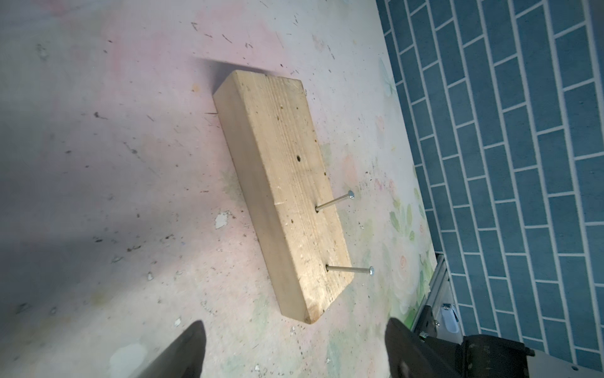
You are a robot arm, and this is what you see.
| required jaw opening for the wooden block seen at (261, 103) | 8.5 cm |
